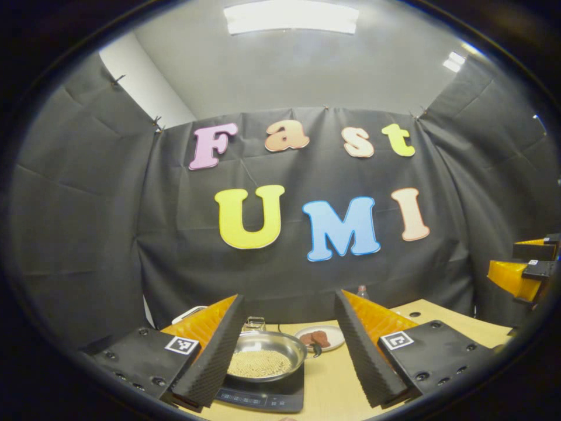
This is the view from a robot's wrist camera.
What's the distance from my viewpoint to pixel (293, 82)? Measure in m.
2.08 meters
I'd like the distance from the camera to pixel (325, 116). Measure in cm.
114 centimeters
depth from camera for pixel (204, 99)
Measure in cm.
237 centimeters
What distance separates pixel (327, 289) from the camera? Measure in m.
0.82 meters
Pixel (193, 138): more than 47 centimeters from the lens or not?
Yes
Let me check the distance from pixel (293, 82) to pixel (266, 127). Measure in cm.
176 centimeters
